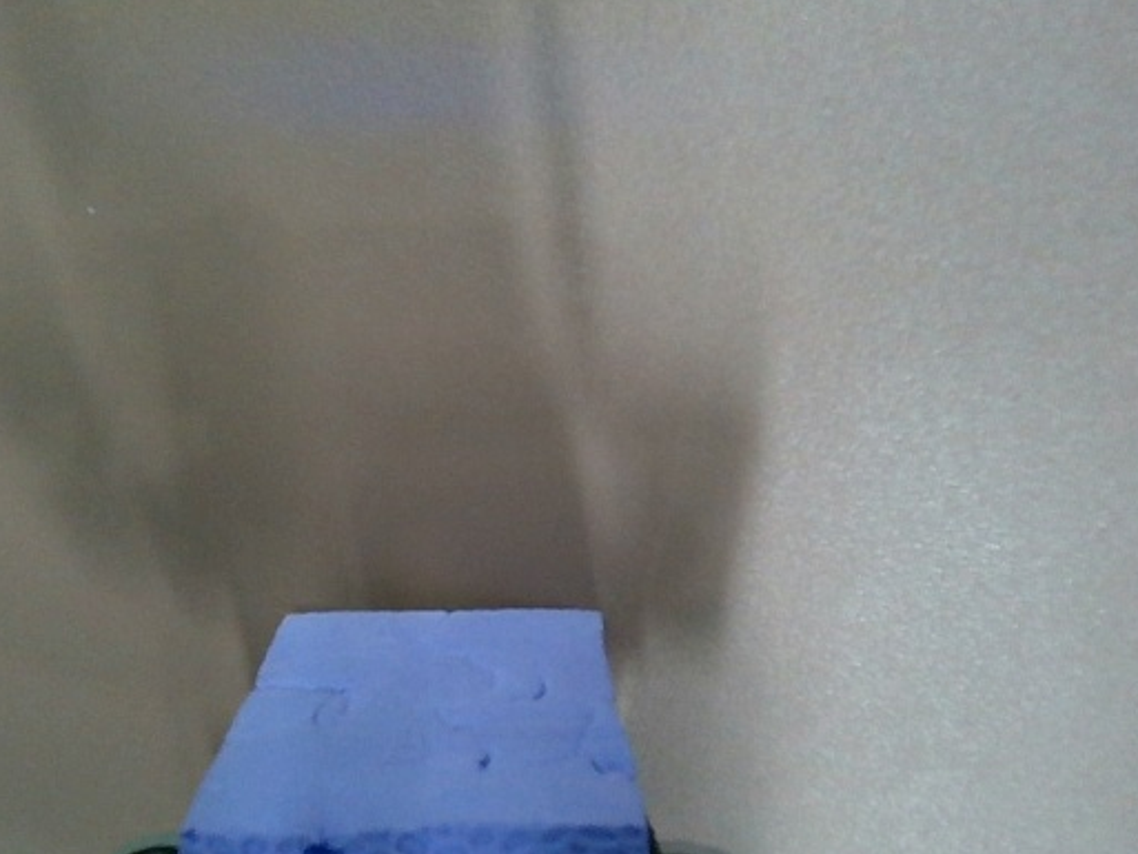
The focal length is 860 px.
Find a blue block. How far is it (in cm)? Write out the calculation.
Pixel: (415, 839)
Edge pixels: (189, 814), (644, 814)
Span in pixels = 644 − 189 = 455 px
True span ≈ 5.7 cm
Distance from the camera = focal length × true span / span in pixels = 860 × 5.7 / 455 = 10.8 cm
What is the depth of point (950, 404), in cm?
13.4
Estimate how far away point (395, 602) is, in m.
0.17
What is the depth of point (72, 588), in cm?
17.9
